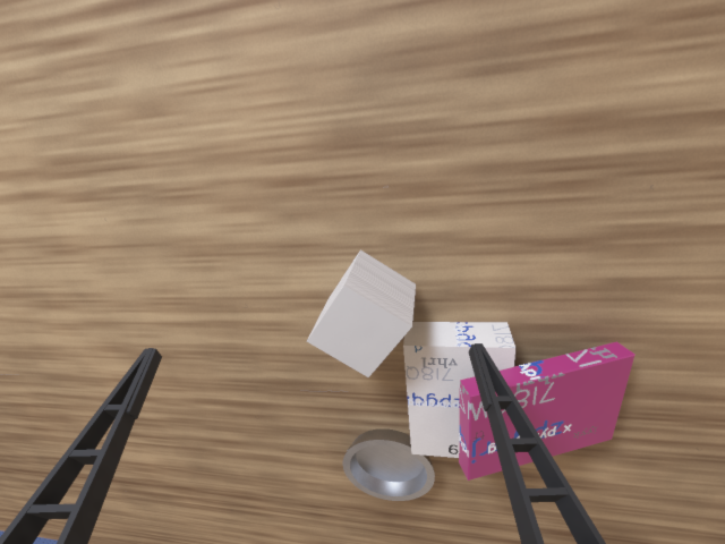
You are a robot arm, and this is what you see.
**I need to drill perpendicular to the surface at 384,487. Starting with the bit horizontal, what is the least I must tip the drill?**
18°

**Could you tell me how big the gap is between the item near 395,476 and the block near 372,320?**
3 inches

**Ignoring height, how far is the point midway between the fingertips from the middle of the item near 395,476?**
5 inches

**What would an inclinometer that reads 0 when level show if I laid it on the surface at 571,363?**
89°

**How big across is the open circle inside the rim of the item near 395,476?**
2 inches

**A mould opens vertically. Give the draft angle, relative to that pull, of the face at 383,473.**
89°

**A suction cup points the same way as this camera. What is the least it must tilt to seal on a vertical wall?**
62°

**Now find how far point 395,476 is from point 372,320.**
6 inches

